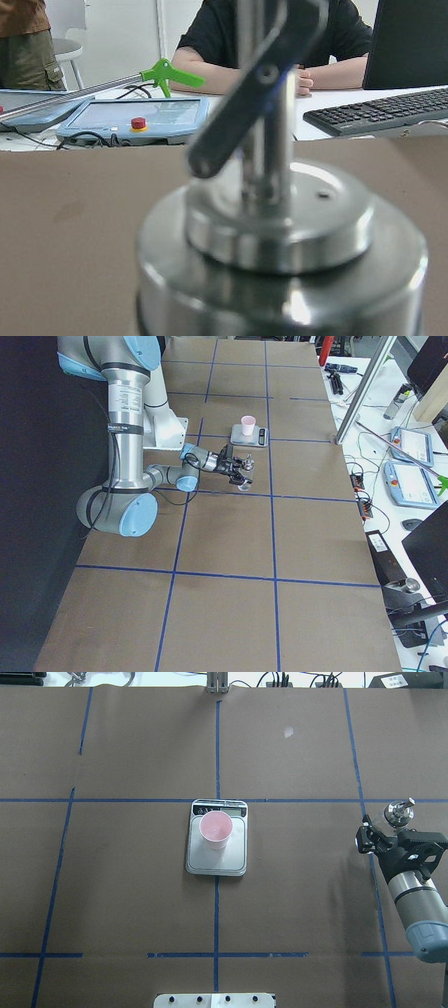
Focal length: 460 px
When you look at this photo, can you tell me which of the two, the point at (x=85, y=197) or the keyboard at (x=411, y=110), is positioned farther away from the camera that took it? keyboard at (x=411, y=110)
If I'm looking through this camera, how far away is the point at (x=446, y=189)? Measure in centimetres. 51.1
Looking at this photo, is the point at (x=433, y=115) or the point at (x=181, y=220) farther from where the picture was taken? point at (x=433, y=115)
